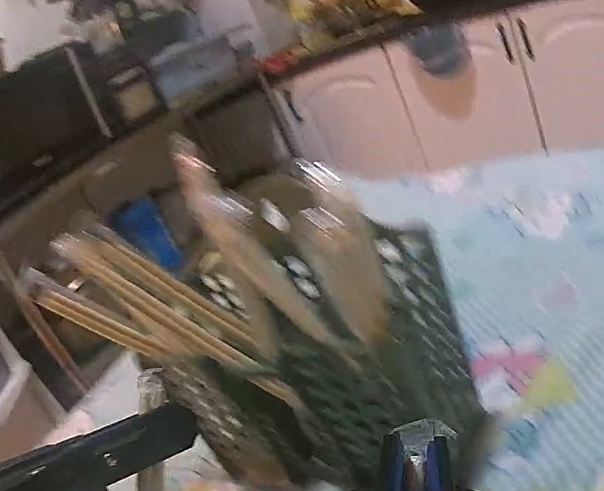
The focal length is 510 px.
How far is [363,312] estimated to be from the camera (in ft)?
0.601

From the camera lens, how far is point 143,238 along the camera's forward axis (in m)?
1.211

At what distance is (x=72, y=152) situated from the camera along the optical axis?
108.4cm

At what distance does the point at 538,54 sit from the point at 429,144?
481 millimetres

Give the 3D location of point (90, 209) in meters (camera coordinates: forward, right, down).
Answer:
(1.508, -0.666, -0.129)

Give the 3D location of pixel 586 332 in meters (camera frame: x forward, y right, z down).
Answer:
(0.286, 0.180, 0.053)

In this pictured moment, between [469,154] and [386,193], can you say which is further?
[469,154]

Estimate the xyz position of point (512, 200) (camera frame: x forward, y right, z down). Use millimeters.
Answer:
(492, 212, -50)

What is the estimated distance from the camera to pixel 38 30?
4.574 feet

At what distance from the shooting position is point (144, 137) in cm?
126.7

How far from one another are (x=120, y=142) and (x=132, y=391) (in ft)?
2.798

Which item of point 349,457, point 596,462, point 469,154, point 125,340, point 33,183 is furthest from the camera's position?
point 469,154

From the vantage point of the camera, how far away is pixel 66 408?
3.350 ft

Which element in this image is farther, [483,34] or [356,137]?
[356,137]

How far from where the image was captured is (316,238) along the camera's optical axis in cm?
15.1

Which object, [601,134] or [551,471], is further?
[601,134]

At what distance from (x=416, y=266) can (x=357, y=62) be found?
5.016ft

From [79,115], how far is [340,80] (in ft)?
2.919

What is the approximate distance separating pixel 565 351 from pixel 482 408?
6.6 cm

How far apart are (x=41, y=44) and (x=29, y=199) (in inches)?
30.13

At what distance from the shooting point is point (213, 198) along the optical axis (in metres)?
0.174

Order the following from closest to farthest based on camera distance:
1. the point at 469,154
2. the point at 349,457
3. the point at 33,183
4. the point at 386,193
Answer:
the point at 349,457 < the point at 386,193 < the point at 33,183 < the point at 469,154

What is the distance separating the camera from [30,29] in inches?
53.85
